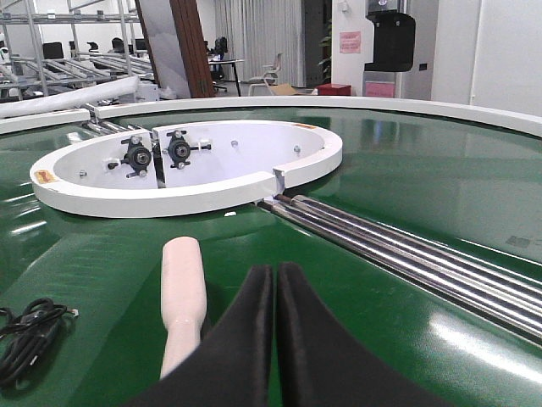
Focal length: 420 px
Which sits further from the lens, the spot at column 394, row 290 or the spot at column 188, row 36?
The spot at column 188, row 36.

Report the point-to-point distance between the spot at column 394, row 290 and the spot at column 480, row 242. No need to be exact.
About 7 in.

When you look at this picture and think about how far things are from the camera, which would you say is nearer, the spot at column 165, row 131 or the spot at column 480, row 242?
The spot at column 480, row 242.

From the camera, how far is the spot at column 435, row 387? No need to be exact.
About 13 in.

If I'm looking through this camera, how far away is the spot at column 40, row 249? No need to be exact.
About 22 in.

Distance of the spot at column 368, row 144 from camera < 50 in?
Yes.

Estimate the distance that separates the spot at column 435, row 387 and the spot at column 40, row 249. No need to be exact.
About 20 in.

